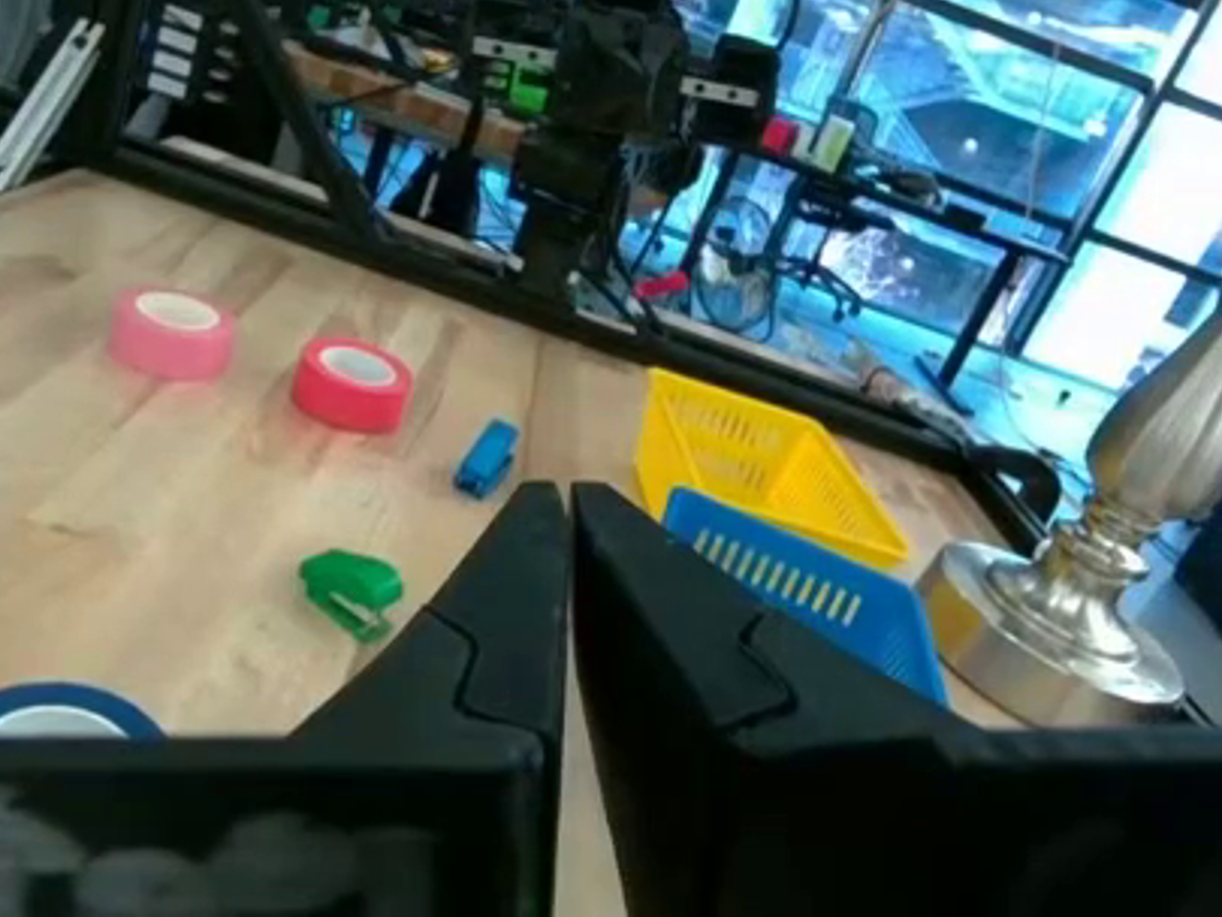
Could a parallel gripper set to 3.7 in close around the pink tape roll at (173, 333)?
Yes.
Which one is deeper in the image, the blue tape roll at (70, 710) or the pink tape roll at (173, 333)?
The pink tape roll.
